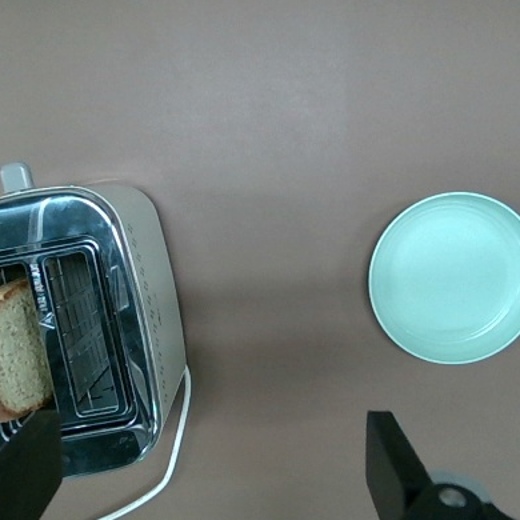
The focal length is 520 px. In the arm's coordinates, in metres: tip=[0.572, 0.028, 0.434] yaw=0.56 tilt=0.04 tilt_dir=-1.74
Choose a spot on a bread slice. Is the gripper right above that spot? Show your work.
Bread slice: at (6, 362)
Where the gripper would land: (249, 233)
Gap right in the image ≈ -0.190 m
Gap up in the image ≈ -0.071 m
Image right, in the arm's axes = (cos(yaw), sin(yaw)) = (cos(0.56), sin(0.56)) = (0.847, 0.531)
Image up, in the arm's axes = (-sin(yaw), cos(yaw)) = (-0.531, 0.847)
Move = gap right · image right + gap up · image up = -0.190 · (0.847, 0.531) + (-0.071) · (-0.531, 0.847) = (-0.123, -0.161) m
Target = tip + move = (0.572, 0.028) + (-0.123, -0.161) = (0.449, -0.133) m
Length of the move = √((-0.123)² + (-0.161)²) = 0.203 m
Lined up (within 0.02 m)? 0.203 ≥ 0.02, so no
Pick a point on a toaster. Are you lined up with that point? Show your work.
Toaster: at (88, 246)
Where the gripper would land: (249, 233)
Gap right in the image ≈ -0.128 m
Gap up in the image ≈ 0.016 m (as if seen from straight overhead; perspective puts the point's pixel below the landing spot)
Image right, in the arm's axes = (cos(yaw), sin(yaw)) = (cos(0.56), sin(0.56)) = (0.847, 0.531)
Image up, in the arm's axes = (-sin(yaw), cos(yaw)) = (-0.531, 0.847)
Move = gap right · image right + gap up · image up = -0.128 · (0.847, 0.531) + 0.016 · (-0.531, 0.847) = (-0.117, -0.054) m
Target = tip + move = (0.572, 0.028) + (-0.117, -0.054) = (0.455, -0.026) m
Length of the move = √((-0.117)² + (-0.054)²) = 0.129 m
Lined up (within 0.02 m)? 0.129 ≥ 0.02, so no
